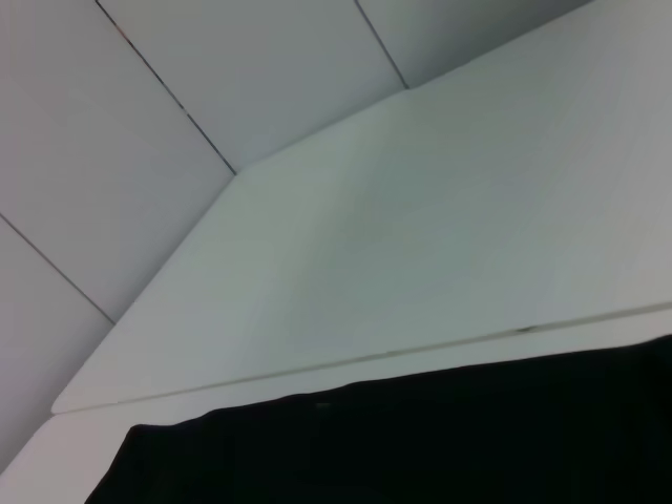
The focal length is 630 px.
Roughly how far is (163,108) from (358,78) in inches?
14.39

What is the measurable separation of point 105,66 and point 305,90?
33.5 cm

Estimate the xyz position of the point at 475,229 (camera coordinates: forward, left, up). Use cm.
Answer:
(57.2, -12.0, 2.3)

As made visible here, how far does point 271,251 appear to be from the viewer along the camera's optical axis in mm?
831

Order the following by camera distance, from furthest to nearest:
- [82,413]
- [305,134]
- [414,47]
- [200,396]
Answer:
[305,134]
[414,47]
[82,413]
[200,396]

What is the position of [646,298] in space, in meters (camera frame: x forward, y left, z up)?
(0.393, -0.186, -0.027)

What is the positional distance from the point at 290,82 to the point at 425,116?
30.2cm

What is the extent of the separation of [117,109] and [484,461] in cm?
92.2

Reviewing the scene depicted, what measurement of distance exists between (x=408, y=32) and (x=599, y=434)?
75.7cm

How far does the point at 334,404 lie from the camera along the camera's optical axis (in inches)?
19.55

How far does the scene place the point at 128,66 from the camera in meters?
1.107

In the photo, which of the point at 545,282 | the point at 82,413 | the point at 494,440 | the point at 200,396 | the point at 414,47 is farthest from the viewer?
the point at 414,47

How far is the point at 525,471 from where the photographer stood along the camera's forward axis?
34.7cm

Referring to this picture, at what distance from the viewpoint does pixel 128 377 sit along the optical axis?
2.603 feet

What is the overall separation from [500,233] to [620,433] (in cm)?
24.0

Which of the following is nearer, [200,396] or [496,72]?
[200,396]

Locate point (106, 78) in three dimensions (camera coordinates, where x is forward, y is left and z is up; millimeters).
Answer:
(1075, 394, 295)

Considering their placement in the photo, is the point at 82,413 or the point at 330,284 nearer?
the point at 330,284

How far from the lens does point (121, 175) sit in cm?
106.7

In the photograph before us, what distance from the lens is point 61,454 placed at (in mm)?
738

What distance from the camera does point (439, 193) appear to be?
2.198 feet

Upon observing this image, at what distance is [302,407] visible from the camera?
0.518 metres

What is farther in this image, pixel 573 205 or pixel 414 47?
pixel 414 47
